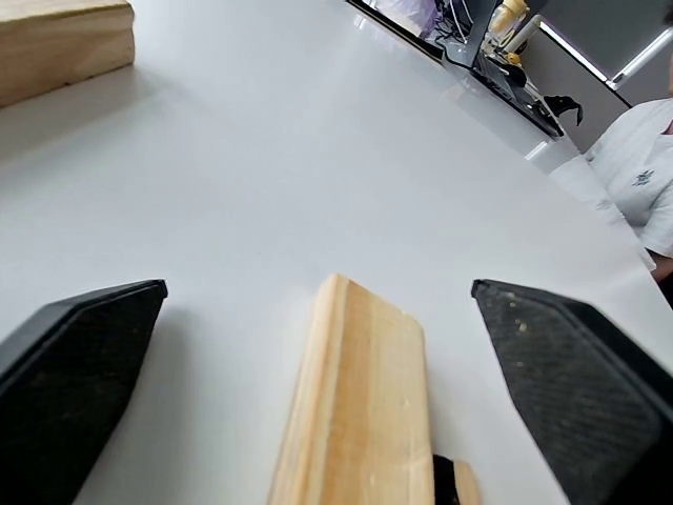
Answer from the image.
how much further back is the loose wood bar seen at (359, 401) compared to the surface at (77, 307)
2.1 cm
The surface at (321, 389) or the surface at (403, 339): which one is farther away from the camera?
the surface at (403, 339)
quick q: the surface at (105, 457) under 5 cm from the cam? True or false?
false
